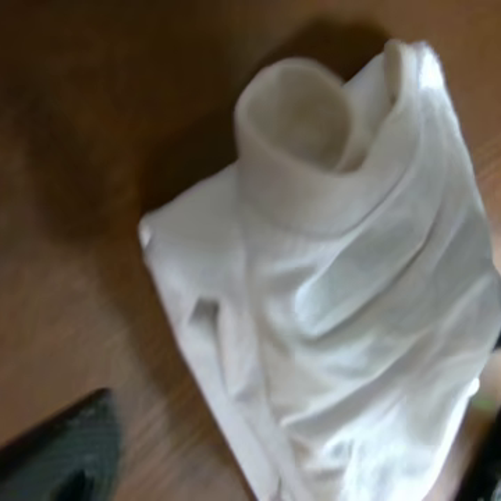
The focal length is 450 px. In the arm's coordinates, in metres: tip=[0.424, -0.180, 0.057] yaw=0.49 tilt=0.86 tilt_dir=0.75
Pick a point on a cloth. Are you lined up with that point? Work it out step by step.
Cloth: pixel (331, 285)
Going straight down, the gripper lands at: (150, 320)
Error right in the image ≈ 0.045 m
Error up in the image ≈ 0.009 m
Image right, in the arm's axes = (cos(yaw), sin(yaw)) = (cos(0.49), sin(0.49)) = (0.882, 0.471)
Image up, in the arm's axes = (-sin(yaw), cos(yaw)) = (-0.471, 0.882)
Move = error right × image right + error up × image up = 0.045 × (0.882, 0.471) + 0.009 × (-0.471, 0.882) = (0.035, 0.029) m
New position = tip + move = (0.424, -0.180) + (0.035, 0.029) = (0.459, -0.151) m
Distance to move = √(0.035² + 0.029²) = 0.045 m
Lined up (within 0.02 m)? 0.045 ≥ 0.02, so no
